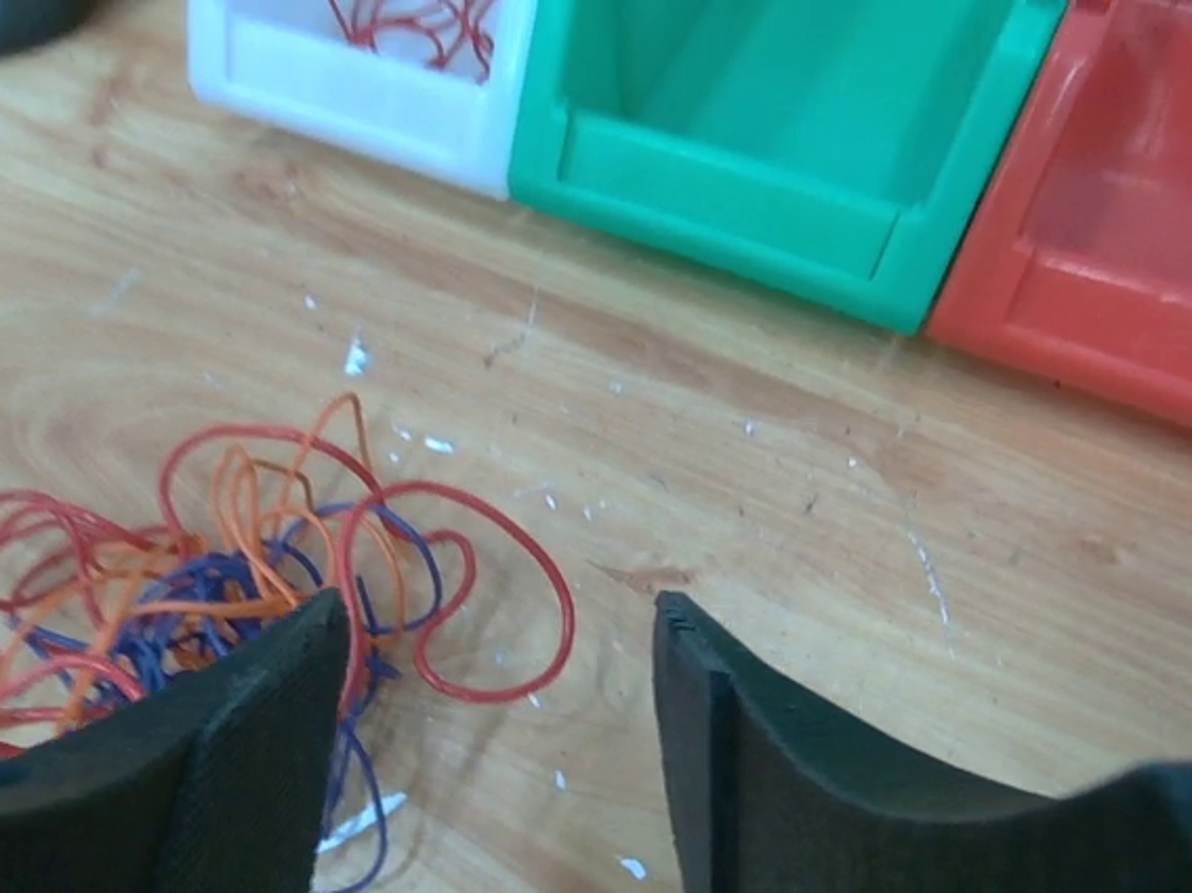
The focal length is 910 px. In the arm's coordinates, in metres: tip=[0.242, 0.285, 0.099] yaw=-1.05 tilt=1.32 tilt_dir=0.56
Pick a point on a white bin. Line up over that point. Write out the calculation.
White bin: at (406, 114)
Where the gripper would land: (560, 728)
Error right in the image ≈ -0.040 m
Error up in the image ≈ 0.171 m
Image right, in the arm's axes = (cos(yaw), sin(yaw)) = (cos(-1.05), sin(-1.05)) = (0.498, -0.867)
Image up, in the arm's axes = (-sin(yaw), cos(yaw)) = (0.867, 0.498)
Move = error right * image right + error up * image up = -0.040 * (0.498, -0.867) + 0.171 * (0.867, 0.498) = (0.128, 0.120) m
Target = tip + move = (0.242, 0.285) + (0.128, 0.120) = (0.370, 0.405) m
Length of the move = sqrt(0.128^2 + 0.120^2) = 0.175 m
Lined up before the move (within 0.02 m)? 0.175 >= 0.02, so no
